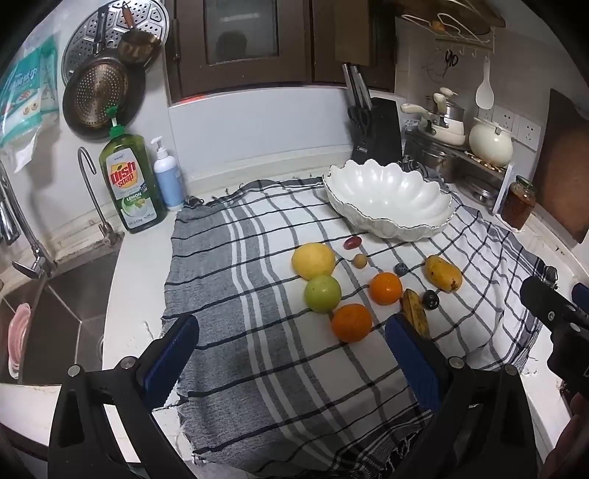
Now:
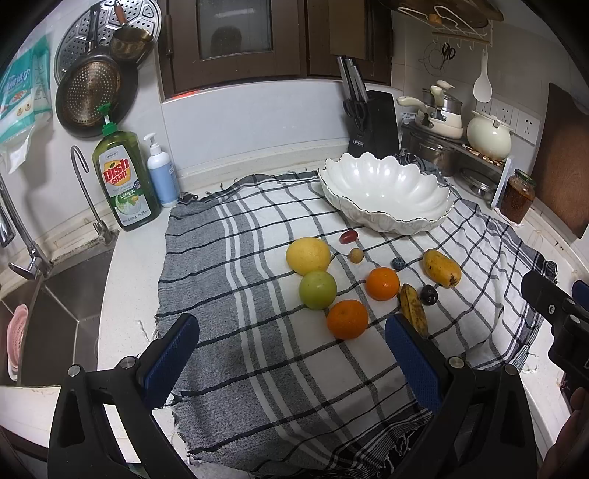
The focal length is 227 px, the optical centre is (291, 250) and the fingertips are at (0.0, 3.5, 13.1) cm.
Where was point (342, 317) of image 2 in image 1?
[346, 320]
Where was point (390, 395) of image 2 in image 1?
[392, 397]
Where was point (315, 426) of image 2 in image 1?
[319, 427]
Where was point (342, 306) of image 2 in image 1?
[347, 310]
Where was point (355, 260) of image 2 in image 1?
[359, 265]
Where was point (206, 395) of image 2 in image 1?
[212, 396]
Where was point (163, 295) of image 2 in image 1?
[169, 297]
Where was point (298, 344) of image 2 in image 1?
[303, 347]
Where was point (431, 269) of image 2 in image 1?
[433, 274]
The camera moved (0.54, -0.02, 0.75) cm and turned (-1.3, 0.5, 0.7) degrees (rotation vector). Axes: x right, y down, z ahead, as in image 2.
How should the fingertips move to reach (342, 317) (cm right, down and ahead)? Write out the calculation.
Same point in image 1: (346, 320)
Lens distortion: small
Corrected for the turn = (346, 320) rotated by (1.3, -0.5, -0.7) degrees = (344, 314)
Disparity in y = 314 − 317 = -3 px, too small to triangulate
Estimated depth ≈ 23.7 cm
Right of the camera ≈ 5.5 cm
Down from the camera ≈ 7.4 cm
From the fingertips = (right, down, depth) − fingertips = (5.5, 7.4, 23.7) − (0.0, 3.5, 13.1) = (5.5, 3.9, 10.6) cm
Would the fingertips close on that exact spot? no
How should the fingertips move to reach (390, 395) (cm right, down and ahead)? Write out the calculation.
Same point in image 1: (392, 397)
Lens distortion: too large to triangulate
Estimated depth ≈ 19.4 cm
Right of the camera ≈ 10.8 cm
Down from the camera ≈ 15.8 cm
From the fingertips = (right, down, depth) − fingertips = (10.8, 15.8, 19.4) − (0.0, 3.5, 13.1) = (10.8, 12.3, 6.3) cm
Would the fingertips close on that exact spot? no
